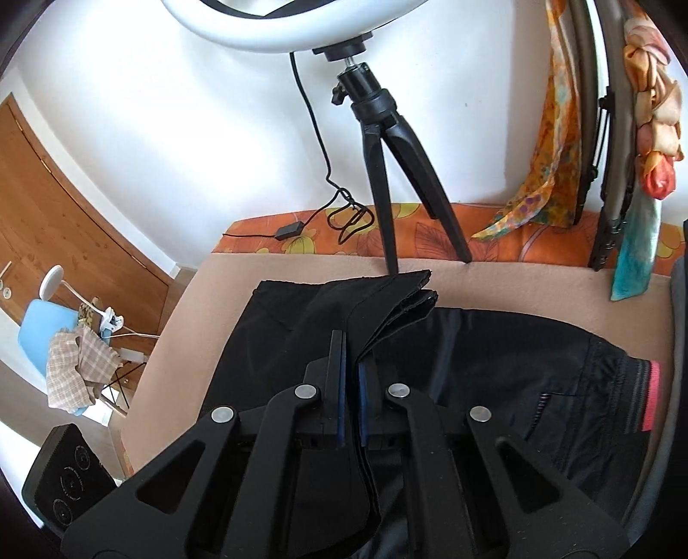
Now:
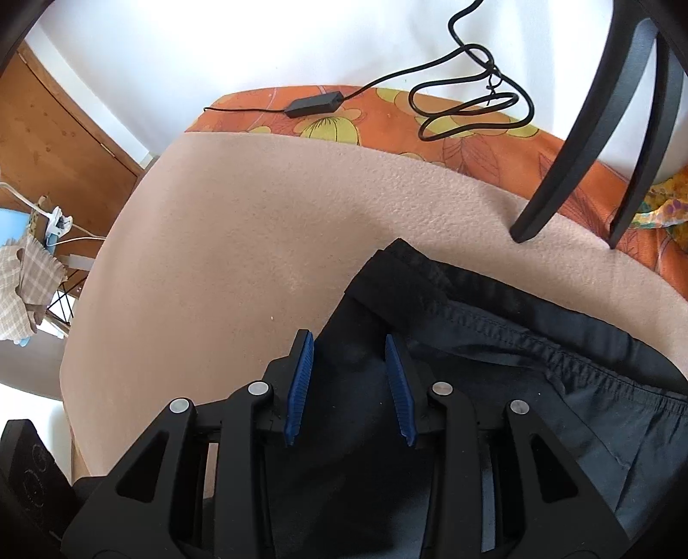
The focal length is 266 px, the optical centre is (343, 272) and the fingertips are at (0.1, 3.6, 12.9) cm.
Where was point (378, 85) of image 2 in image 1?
[324, 208]
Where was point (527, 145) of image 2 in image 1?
[409, 221]
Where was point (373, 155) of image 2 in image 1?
[320, 257]
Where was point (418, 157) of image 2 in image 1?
[343, 253]
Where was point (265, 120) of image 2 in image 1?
[264, 243]
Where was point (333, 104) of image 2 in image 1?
[298, 230]
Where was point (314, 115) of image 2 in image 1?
[291, 238]
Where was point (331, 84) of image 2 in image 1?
[299, 210]
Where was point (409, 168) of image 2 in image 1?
[337, 261]
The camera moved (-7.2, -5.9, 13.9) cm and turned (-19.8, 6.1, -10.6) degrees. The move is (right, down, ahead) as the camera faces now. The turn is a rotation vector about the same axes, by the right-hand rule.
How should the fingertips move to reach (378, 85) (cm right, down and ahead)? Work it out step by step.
Same point in image 1: (324, 208)
Lens distortion: too large to triangulate
Depth by eye ≈ 20.4 cm
Right of the camera ≈ 3.3 cm
Down from the camera ≈ -17.7 cm
Offset = (right, down, depth) − fingertips = (3.3, -17.7, 20.4) − (0.1, 3.6, 12.9) = (3.2, -21.3, 7.5) cm
Would the fingertips close on that exact spot? no
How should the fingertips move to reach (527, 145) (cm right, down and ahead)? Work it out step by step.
Same point in image 1: (409, 221)
Lens distortion: too large to triangulate
Depth by eye ≈ 15.2 cm
Right of the camera ≈ 14.3 cm
Down from the camera ≈ -9.8 cm
Offset = (right, down, depth) − fingertips = (14.3, -9.8, 15.2) − (0.1, 3.6, 12.9) = (14.2, -13.4, 2.3) cm
Would the fingertips close on that exact spot? no
